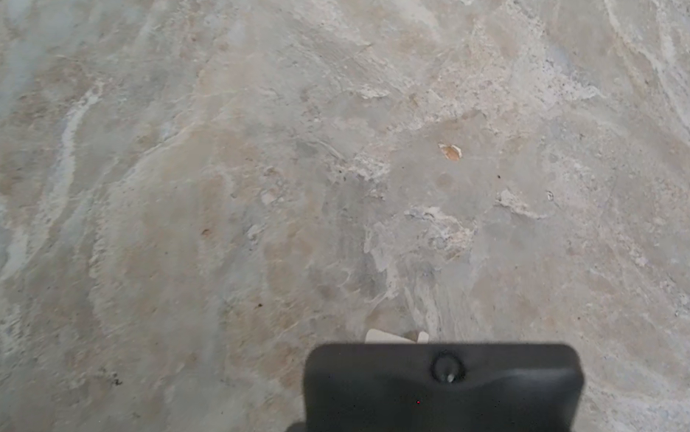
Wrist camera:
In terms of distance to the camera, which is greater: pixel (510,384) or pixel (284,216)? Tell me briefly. Depth comparison of pixel (510,384) and pixel (284,216): the farther is pixel (284,216).
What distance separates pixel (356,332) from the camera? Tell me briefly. From the viewpoint of this photo, pixel (356,332) is 22.6 cm away.
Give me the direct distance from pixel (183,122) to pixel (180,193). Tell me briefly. The segment joining pixel (183,122) and pixel (180,193) has a length of 3.5 cm.
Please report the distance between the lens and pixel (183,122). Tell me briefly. Pixel (183,122) is at a depth of 25.9 cm.
